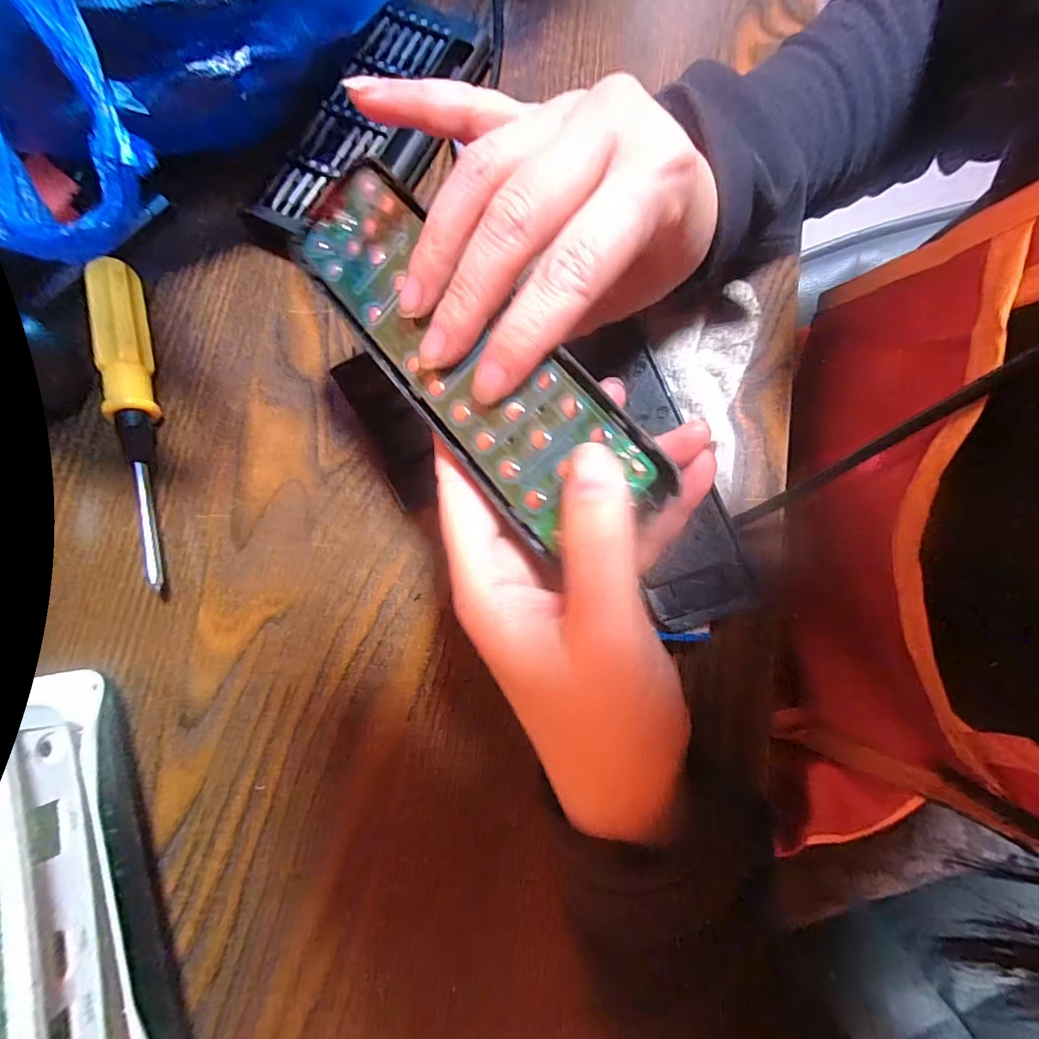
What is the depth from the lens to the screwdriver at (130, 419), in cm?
21.1
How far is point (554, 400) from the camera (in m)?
0.14
